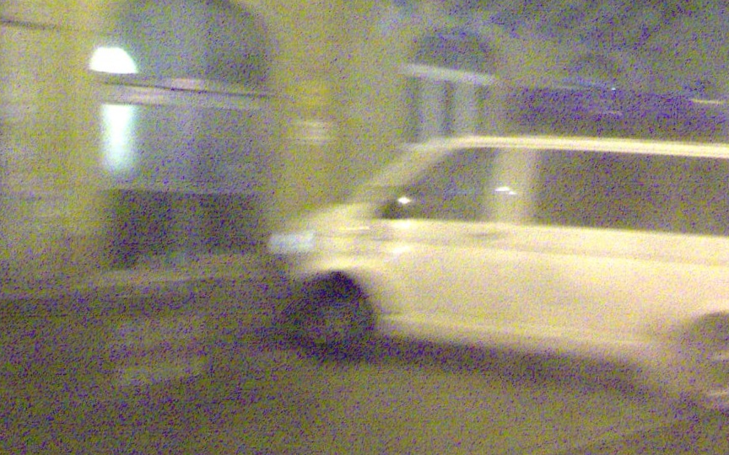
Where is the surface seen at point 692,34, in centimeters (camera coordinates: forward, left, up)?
(1680, -682, 387)

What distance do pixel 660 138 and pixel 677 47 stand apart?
1151 cm

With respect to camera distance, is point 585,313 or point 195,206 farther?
point 195,206

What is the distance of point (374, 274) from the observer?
677 centimetres

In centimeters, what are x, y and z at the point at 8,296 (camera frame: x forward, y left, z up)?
(793, 321, -60)

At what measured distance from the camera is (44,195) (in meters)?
8.68

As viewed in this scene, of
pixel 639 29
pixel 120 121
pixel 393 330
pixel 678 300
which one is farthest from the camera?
pixel 639 29

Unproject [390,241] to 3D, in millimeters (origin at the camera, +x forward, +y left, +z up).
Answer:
(6747, -215, -106)

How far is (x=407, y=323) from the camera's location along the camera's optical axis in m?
6.76

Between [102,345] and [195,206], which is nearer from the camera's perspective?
[102,345]

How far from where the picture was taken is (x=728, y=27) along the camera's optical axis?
57.5 feet

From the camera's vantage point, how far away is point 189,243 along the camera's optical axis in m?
11.3

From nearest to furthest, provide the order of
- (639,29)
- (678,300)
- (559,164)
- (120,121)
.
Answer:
1. (678,300)
2. (559,164)
3. (120,121)
4. (639,29)

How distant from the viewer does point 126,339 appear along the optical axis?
7301 millimetres

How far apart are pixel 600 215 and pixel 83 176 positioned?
6.49 m

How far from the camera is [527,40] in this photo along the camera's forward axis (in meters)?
13.7

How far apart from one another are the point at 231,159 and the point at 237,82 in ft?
3.34

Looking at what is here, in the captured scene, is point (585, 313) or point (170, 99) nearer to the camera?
point (585, 313)

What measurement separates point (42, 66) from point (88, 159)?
1.13m

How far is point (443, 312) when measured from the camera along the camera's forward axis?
21.8 feet

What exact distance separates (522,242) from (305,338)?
7.73 ft

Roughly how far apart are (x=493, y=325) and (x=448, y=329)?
14.2 inches

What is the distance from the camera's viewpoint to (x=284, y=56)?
11.6m
